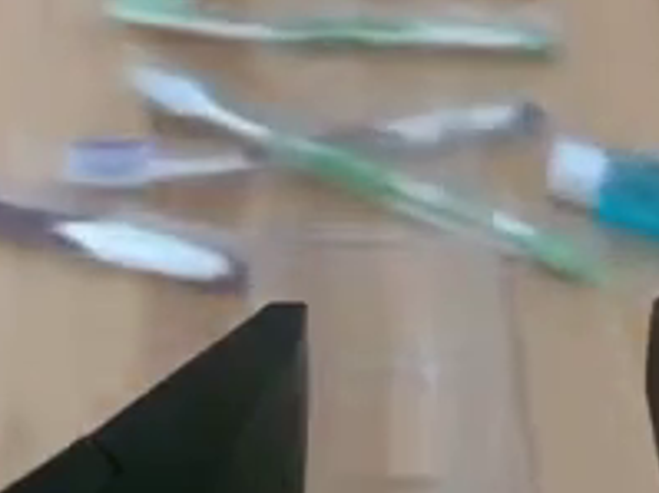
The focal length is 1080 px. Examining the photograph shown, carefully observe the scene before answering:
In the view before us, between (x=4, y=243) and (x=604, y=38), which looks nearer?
(x=4, y=243)

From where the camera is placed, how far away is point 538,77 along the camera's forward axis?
0.439 meters

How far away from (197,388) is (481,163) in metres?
0.339

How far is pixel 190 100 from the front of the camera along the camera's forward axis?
1.366 feet

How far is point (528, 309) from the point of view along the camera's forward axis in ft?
1.254

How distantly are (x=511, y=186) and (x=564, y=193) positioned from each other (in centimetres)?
2.1

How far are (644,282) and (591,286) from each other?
2.1 cm

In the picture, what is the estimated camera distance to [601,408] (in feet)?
1.194

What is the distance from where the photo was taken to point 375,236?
39.5cm

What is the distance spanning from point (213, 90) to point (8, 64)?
81 millimetres

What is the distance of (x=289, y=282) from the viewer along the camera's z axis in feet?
1.255

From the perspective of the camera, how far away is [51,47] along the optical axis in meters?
0.432

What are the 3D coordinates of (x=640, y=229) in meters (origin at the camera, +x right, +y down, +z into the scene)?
(0.117, -0.007, 0.398)

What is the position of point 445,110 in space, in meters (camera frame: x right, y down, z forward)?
(0.047, -0.054, 0.423)

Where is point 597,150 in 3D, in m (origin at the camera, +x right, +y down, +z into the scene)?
(0.102, -0.037, 0.401)

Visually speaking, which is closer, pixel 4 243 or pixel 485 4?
pixel 4 243

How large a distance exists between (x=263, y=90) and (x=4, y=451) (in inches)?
6.54

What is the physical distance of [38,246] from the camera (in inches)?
15.13

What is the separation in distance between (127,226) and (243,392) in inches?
12.19

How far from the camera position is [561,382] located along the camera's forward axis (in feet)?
1.208
